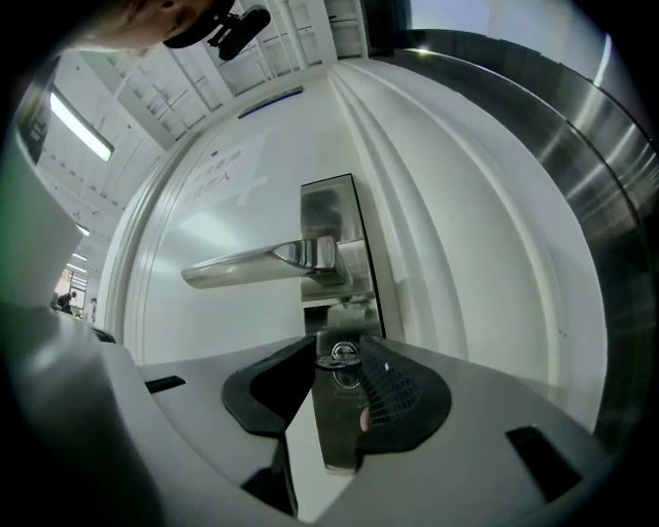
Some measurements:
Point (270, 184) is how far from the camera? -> approximately 221 mm
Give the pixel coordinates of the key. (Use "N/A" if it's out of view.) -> (338, 358)
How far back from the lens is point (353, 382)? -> approximately 102 mm
